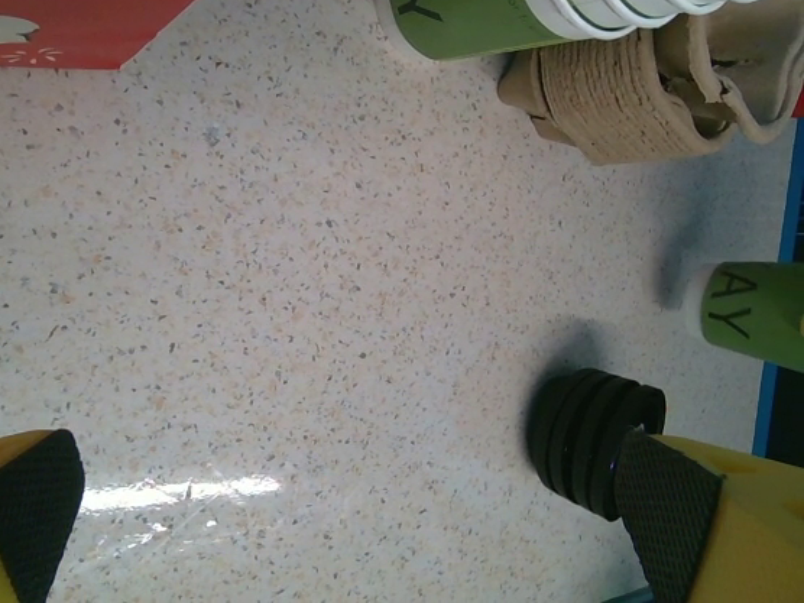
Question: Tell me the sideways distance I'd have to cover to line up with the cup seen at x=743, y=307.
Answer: right: 27.8cm

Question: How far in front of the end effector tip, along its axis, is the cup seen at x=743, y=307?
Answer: 27.1cm

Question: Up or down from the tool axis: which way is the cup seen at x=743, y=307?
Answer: down

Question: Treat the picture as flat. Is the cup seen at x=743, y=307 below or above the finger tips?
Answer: above

